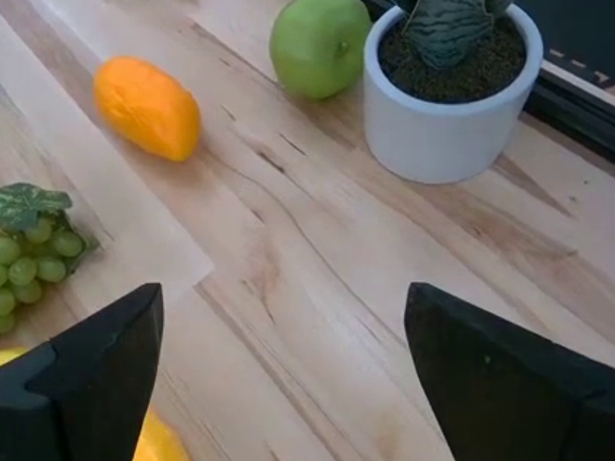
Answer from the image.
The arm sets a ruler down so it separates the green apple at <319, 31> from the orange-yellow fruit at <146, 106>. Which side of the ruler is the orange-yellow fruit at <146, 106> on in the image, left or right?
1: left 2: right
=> 1
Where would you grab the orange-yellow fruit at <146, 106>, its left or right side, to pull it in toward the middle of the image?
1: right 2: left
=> 1
